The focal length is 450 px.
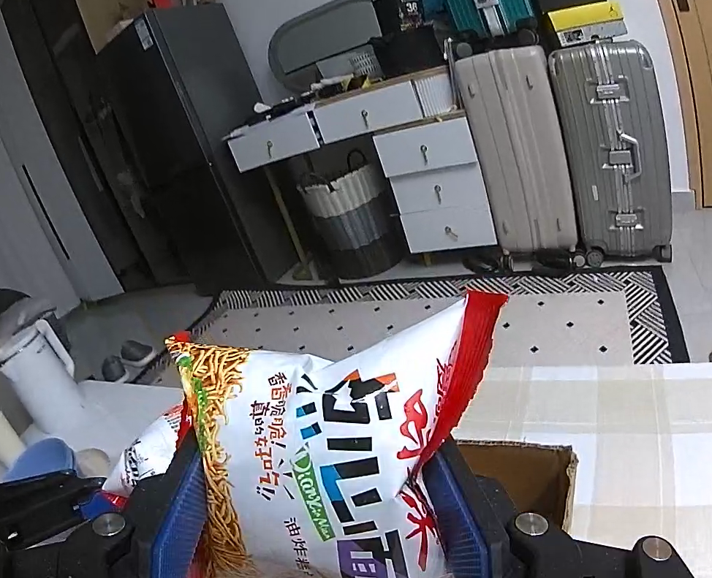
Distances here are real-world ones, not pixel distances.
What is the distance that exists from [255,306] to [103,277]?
157.8 cm

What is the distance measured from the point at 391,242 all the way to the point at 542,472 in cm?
167.1

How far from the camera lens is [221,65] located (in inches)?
74.85

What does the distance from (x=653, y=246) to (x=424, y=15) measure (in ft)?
3.675

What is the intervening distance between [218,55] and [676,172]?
214.4 cm

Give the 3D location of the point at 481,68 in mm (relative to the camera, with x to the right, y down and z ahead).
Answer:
(410, -711, 1282)

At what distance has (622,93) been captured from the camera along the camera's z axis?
3.641 feet

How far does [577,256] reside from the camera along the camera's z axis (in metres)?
1.460

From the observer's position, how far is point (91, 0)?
1746mm

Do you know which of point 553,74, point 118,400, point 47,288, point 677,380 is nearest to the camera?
point 677,380

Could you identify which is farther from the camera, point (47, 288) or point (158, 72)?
point (47, 288)

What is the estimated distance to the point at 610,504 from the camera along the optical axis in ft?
0.955

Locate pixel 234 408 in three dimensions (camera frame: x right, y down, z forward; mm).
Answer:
(-29, 28, 101)

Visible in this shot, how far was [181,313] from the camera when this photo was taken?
2274 mm

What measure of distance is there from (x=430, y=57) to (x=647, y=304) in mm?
1068

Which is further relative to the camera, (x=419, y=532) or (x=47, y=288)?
(x=47, y=288)

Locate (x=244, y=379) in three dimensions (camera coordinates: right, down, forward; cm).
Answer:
(-2.7, 2.2, 10.4)

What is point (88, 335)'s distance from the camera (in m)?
2.475

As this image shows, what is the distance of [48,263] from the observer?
9.551ft

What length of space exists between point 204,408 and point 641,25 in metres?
2.012

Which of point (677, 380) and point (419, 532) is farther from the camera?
point (677, 380)

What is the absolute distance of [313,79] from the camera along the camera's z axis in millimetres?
1892

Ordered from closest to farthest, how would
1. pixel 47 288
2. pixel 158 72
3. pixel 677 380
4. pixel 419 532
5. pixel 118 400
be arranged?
pixel 419 532 → pixel 677 380 → pixel 118 400 → pixel 158 72 → pixel 47 288
